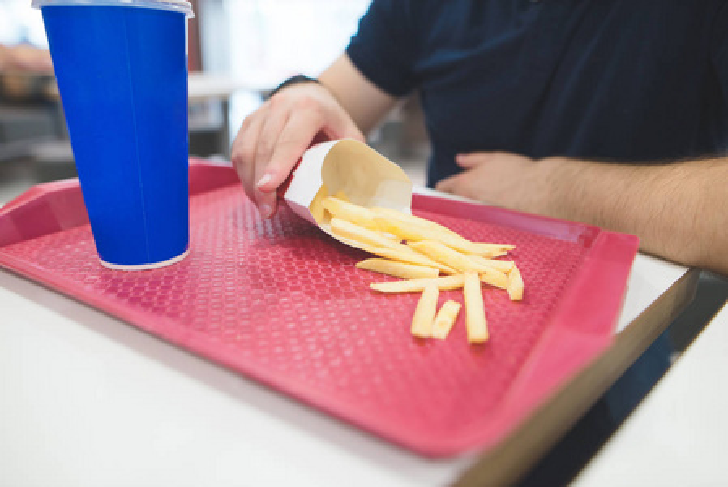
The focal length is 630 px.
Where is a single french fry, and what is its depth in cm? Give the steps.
Pixel: (420, 229)
Endpoints: (372, 210), (479, 249)
Size in the image = sqrt((479 - 372)^2 + (249 - 210)^2) = 114 px
Actual size ≈ 7.1 cm
Depth = focal length * actual size / size in the image = 630 * 7.1 / 114 = 39.2 cm
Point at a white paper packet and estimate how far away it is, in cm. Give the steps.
Pixel: (347, 181)
Endpoints: (289, 184), (409, 179)
Size in the image = sqrt((409 - 289)^2 + (184 - 179)^2) = 120 px
Actual size ≈ 8.5 cm
Depth = focal length * actual size / size in the image = 630 * 8.5 / 120 = 44.6 cm
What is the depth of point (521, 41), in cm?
61.0
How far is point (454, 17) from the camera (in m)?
0.67
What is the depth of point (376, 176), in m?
0.46
